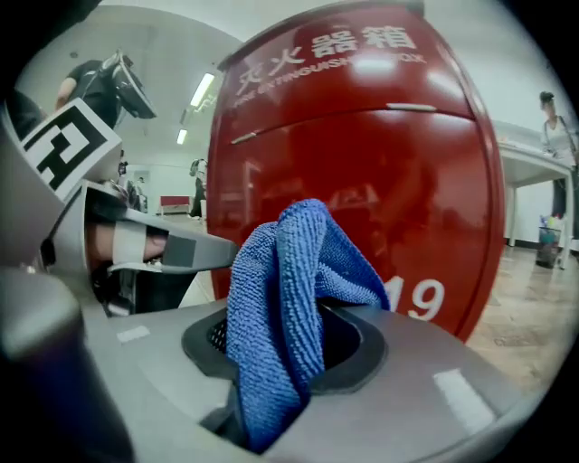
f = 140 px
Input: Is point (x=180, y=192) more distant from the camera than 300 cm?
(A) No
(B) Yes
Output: B
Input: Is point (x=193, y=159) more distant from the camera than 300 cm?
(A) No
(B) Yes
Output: B
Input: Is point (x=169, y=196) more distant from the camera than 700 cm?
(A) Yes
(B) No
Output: B
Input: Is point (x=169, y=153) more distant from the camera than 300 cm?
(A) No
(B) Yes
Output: B
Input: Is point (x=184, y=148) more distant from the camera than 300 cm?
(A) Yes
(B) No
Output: A
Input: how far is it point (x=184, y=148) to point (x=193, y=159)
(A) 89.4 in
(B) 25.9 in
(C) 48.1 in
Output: B
